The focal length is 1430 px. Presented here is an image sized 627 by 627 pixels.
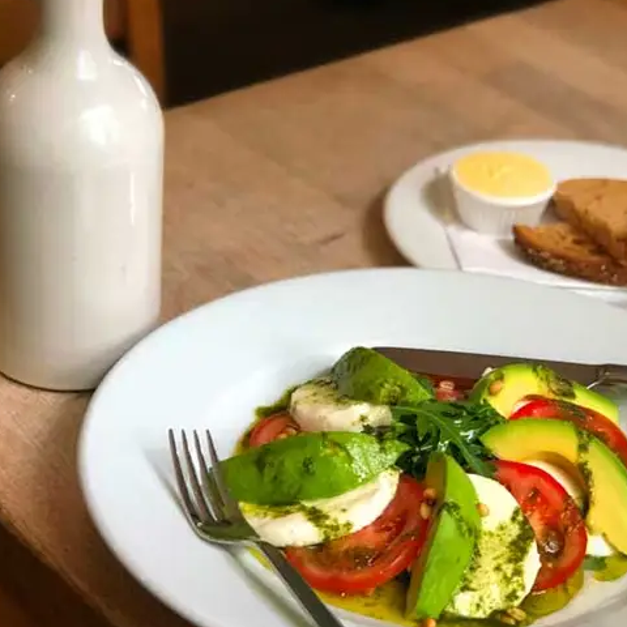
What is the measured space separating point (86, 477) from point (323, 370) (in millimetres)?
195

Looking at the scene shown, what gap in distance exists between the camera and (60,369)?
87 centimetres

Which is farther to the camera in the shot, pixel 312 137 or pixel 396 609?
pixel 312 137

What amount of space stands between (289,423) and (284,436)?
30 mm

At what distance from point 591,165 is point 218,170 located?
0.30 metres

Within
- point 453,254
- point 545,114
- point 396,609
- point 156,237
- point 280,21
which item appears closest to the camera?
point 396,609

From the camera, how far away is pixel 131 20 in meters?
1.39

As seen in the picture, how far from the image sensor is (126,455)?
787 mm

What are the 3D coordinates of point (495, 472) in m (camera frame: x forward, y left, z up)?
(0.76, -0.10, -0.08)

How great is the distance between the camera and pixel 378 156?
1.18 meters

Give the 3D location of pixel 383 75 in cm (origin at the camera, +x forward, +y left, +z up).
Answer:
(129, -6, 22)

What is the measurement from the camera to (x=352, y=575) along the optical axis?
2.37 ft

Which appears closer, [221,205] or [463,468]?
[463,468]

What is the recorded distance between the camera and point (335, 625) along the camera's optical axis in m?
0.67

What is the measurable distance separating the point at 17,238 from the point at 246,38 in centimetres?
245

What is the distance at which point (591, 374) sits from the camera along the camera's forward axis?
88 centimetres

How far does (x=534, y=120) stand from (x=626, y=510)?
564mm

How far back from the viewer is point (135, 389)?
83 cm

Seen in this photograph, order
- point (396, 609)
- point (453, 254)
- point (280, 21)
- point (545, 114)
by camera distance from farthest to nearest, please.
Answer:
point (280, 21) > point (545, 114) > point (453, 254) > point (396, 609)

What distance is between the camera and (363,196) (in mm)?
1117

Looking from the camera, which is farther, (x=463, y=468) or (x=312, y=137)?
(x=312, y=137)

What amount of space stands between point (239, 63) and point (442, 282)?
7.22 ft

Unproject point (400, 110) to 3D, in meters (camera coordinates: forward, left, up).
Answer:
(1.24, -0.08, 0.18)
